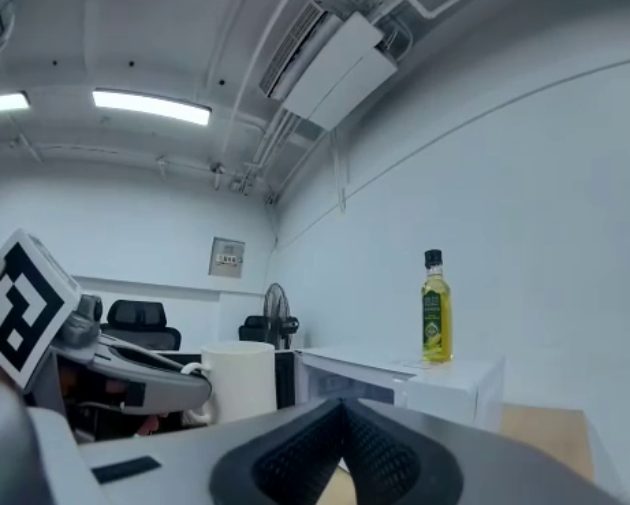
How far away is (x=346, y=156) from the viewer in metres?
1.954

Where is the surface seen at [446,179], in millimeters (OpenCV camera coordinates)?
(682, -418, 972)

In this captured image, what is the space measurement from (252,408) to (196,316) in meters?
2.893

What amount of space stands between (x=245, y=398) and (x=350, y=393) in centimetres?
51.5

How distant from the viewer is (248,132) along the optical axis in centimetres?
239.1

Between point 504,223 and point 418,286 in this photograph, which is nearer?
point 504,223

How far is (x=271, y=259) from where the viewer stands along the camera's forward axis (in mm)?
3102

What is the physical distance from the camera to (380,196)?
140.8 centimetres

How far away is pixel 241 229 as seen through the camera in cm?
304.3

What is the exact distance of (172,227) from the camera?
262.4 cm

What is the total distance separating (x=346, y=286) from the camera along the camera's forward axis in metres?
1.507

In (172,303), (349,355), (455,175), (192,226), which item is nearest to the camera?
(349,355)

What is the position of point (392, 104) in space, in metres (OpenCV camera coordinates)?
(0.596, -1.265, 1.527)

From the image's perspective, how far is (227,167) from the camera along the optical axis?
108.44 inches

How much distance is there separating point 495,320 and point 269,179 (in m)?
3.128

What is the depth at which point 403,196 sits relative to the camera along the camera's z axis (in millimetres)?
1220

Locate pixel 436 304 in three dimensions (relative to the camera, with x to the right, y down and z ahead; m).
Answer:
(0.209, 0.084, 0.308)

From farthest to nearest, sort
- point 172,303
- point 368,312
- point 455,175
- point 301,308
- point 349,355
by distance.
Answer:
point 172,303
point 301,308
point 368,312
point 455,175
point 349,355

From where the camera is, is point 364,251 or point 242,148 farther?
point 242,148

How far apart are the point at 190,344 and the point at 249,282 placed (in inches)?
45.34

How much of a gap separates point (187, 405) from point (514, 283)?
0.985 metres

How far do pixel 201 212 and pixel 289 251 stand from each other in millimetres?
1412

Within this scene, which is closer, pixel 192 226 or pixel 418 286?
pixel 418 286
